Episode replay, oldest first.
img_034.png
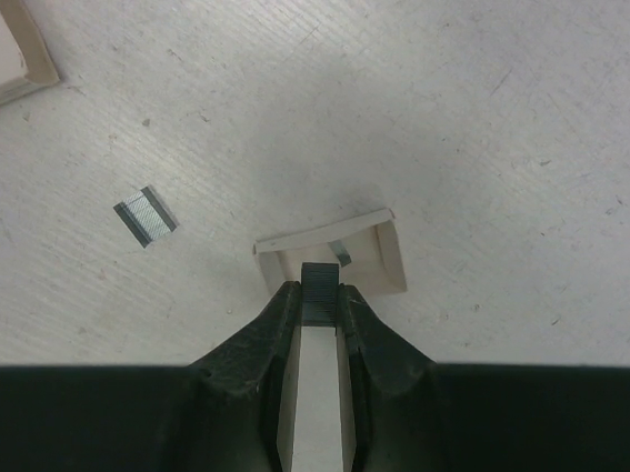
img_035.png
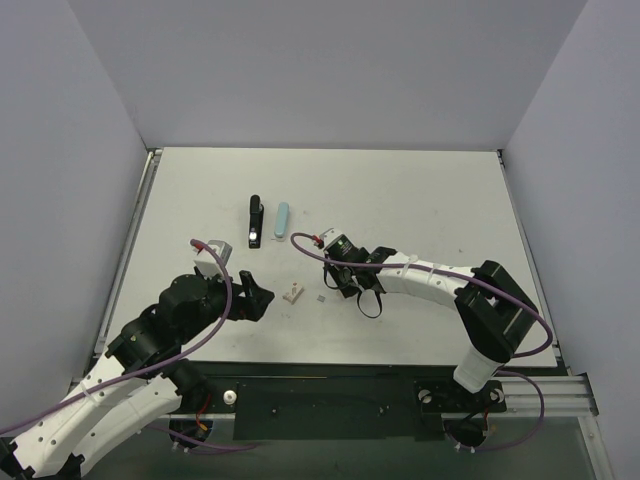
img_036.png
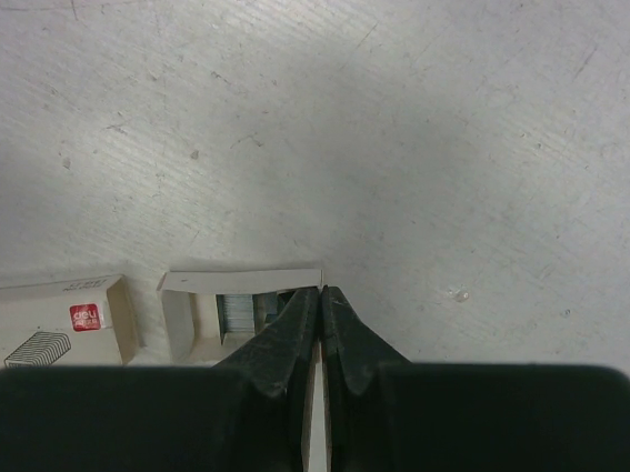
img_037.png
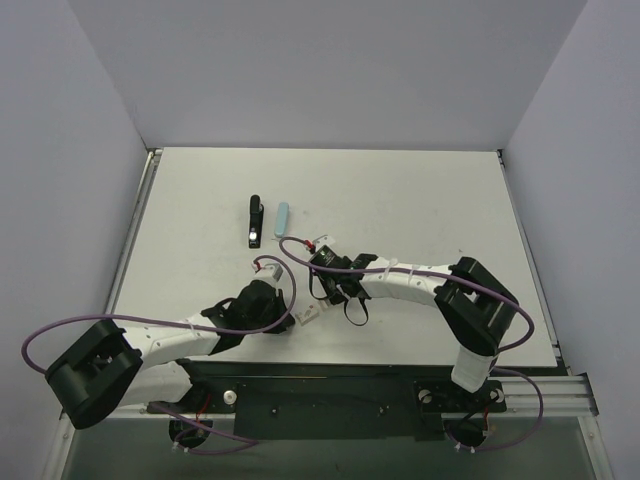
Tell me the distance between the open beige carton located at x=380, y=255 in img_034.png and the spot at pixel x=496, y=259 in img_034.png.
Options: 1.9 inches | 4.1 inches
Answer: 1.9 inches
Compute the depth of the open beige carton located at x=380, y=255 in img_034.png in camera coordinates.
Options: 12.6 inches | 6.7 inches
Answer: 6.7 inches
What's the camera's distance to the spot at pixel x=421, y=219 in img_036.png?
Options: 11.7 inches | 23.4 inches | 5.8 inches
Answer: 5.8 inches
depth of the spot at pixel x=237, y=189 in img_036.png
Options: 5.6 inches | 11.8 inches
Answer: 5.6 inches
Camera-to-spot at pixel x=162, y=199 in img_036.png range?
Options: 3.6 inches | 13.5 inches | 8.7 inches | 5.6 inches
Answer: 5.6 inches
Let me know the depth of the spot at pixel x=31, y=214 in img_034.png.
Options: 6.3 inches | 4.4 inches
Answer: 6.3 inches
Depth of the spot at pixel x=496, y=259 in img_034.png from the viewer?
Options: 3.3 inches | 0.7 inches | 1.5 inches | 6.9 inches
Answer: 6.9 inches
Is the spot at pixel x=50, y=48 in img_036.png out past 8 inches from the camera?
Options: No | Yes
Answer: No
